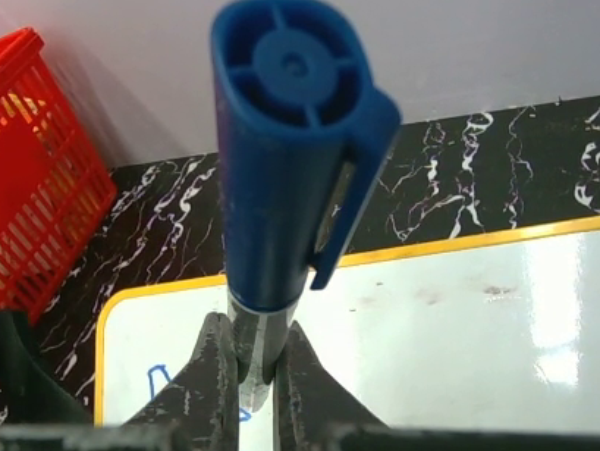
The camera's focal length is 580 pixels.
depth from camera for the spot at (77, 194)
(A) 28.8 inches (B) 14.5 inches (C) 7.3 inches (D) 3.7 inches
A
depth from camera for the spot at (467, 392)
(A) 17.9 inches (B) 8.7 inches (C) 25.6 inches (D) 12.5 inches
B
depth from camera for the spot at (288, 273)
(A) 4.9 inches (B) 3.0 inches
B
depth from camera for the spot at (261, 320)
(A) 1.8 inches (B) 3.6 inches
B
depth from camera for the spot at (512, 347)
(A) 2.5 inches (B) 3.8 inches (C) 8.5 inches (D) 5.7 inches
C
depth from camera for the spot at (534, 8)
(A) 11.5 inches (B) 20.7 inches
B
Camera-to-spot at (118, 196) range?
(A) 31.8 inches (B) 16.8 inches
A
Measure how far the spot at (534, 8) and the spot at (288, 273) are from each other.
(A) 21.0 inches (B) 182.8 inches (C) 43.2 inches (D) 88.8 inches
A
